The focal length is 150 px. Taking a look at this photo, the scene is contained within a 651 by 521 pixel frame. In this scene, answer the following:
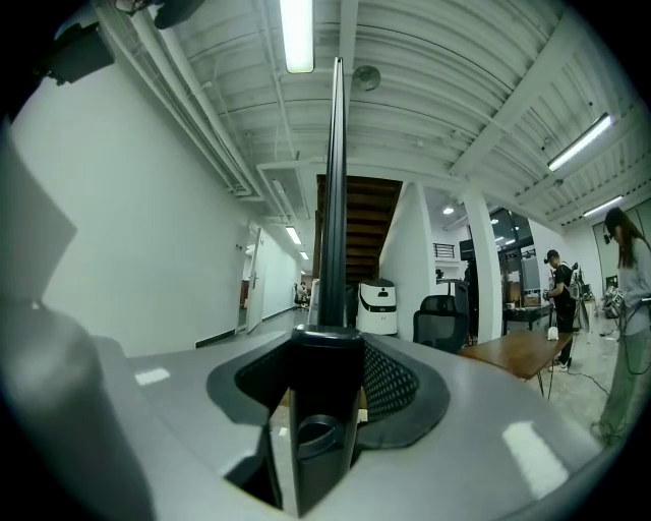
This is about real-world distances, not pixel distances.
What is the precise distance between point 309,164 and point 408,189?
1.497 meters

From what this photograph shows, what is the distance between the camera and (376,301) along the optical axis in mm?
2183

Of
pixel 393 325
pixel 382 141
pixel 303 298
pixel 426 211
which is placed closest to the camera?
pixel 382 141

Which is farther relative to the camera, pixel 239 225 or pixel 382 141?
pixel 239 225

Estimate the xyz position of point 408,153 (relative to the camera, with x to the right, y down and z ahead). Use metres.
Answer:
(1.043, -1.360, 1.604)

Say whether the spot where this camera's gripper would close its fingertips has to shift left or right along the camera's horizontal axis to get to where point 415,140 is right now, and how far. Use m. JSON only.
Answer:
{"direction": "right", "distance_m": 1.059}

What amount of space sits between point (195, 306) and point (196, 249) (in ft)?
2.325

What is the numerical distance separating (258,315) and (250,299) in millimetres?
645

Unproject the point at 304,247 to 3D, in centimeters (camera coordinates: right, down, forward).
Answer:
(-60.3, -30.8, 410.8)

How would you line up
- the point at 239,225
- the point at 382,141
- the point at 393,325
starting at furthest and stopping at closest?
the point at 239,225 → the point at 393,325 → the point at 382,141

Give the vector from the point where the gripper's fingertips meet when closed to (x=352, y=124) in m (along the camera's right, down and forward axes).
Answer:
(0.284, -1.516, 1.237)

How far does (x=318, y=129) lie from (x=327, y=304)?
2.007m

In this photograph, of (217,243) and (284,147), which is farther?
(217,243)

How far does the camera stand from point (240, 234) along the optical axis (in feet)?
8.143

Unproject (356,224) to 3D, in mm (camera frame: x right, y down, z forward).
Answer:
(537, -633, 2721)

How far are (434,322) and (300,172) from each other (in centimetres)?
226.2

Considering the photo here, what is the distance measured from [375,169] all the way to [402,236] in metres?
1.094

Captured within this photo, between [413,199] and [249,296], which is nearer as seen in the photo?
[413,199]

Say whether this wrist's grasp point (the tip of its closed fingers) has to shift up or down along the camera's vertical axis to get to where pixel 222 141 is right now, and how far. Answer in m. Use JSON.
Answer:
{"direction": "up", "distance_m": 1.312}

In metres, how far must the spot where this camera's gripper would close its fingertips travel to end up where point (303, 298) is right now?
4.442

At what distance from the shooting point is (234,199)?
86.64 inches

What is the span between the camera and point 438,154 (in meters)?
1.505

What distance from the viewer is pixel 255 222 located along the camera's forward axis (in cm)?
294.6

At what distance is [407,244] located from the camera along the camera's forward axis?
2.085 m

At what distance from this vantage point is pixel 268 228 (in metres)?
3.467

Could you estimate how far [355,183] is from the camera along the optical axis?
205.3 centimetres

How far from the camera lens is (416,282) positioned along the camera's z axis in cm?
179.7
